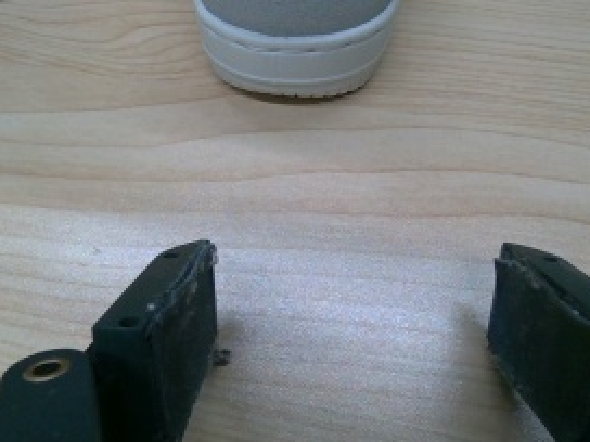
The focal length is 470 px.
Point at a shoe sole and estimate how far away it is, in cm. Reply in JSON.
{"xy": [322, 66], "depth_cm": 12.8}
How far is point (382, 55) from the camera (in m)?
0.14
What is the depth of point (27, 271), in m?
0.11
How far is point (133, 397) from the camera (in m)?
0.06
